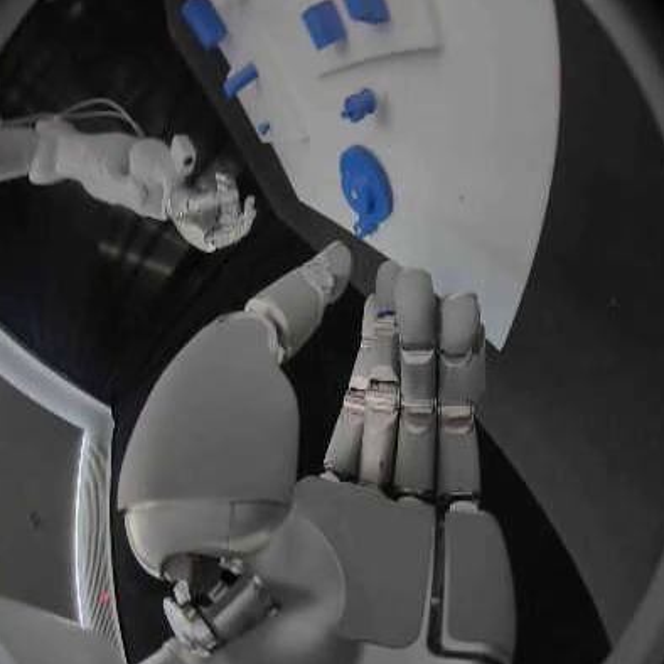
[INFO] the point at <433, 127> depth: 102 millimetres
[INFO] viewer distance to the point at <428, 214>: 152 millimetres
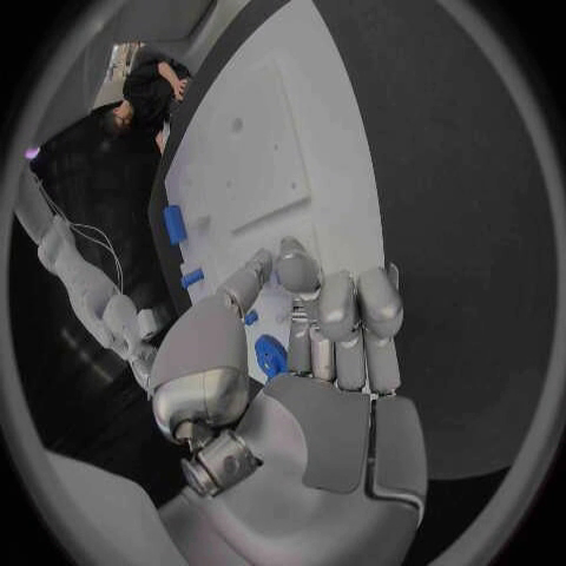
[INFO] the point at <248, 193> depth: 144 millimetres
[INFO] viewer distance to the point at <361, 257>: 110 millimetres
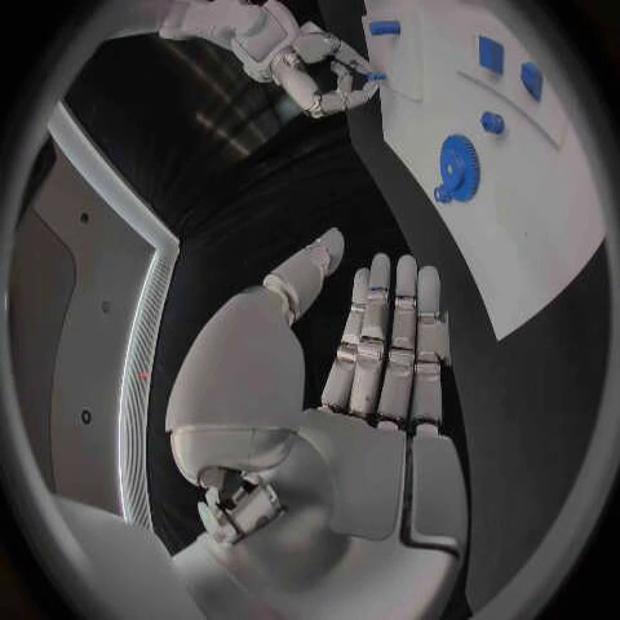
[INFO] the point at <283, 177> depth: 1381 millimetres
[INFO] viewer distance to the point at <173, 279>: 1479 millimetres
